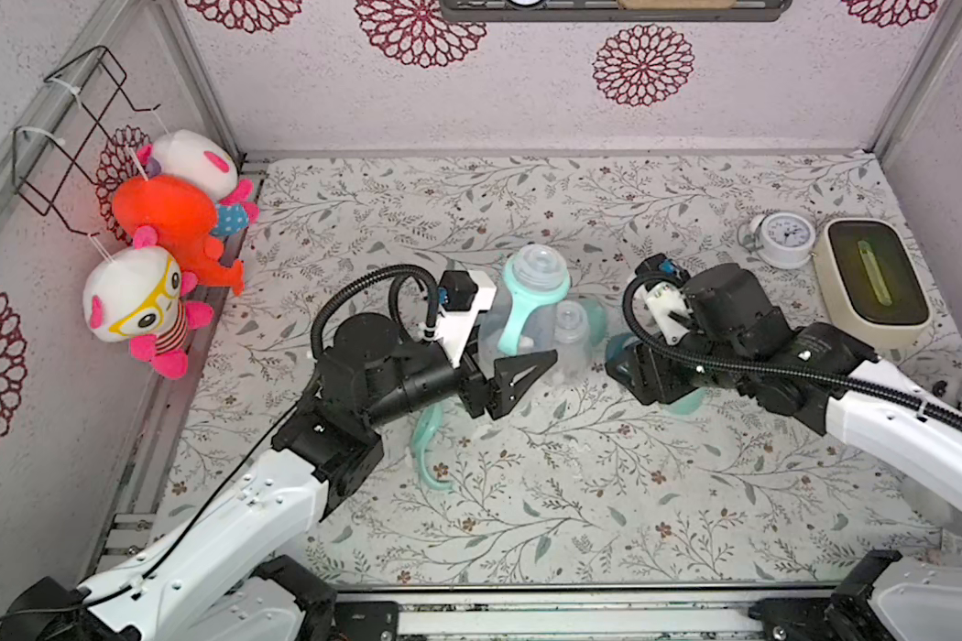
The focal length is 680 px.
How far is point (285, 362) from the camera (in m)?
0.98
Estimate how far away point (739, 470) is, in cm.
88.2
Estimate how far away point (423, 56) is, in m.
1.12
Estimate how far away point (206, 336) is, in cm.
101.7
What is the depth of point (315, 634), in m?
0.66
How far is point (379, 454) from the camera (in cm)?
63.1
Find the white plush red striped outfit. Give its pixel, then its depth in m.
(138, 292), 0.817 m
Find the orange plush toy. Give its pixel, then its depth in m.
(178, 209), 0.908 m
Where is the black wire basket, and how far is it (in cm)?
(59, 160), 77.1 cm
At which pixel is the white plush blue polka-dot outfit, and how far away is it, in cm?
(192, 158), 95.5 cm
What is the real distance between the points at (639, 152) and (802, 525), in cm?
67.7
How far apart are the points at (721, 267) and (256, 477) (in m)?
0.44
